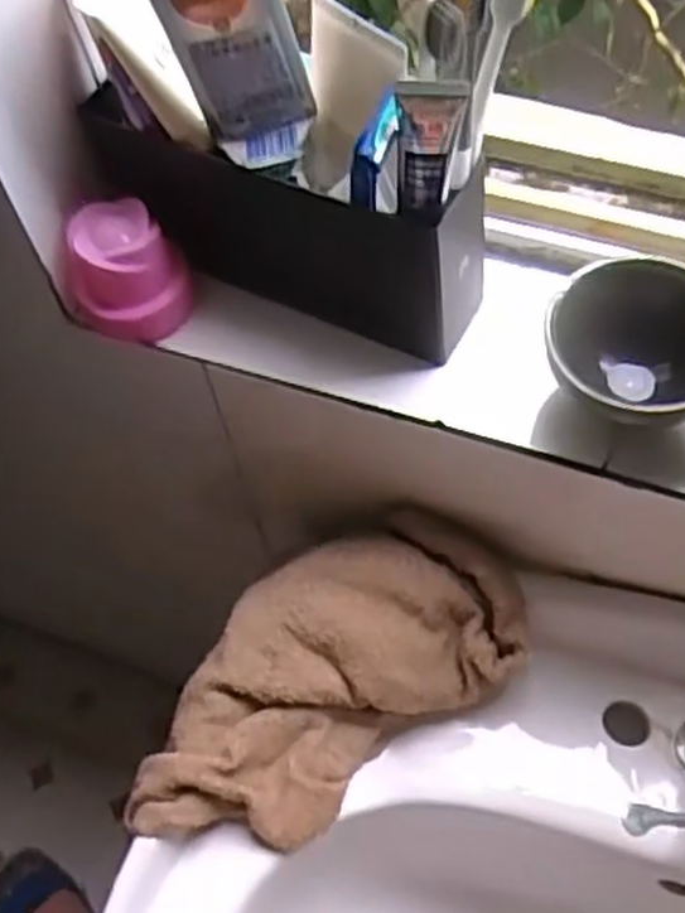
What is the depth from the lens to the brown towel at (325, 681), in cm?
53.3
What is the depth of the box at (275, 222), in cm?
48.6
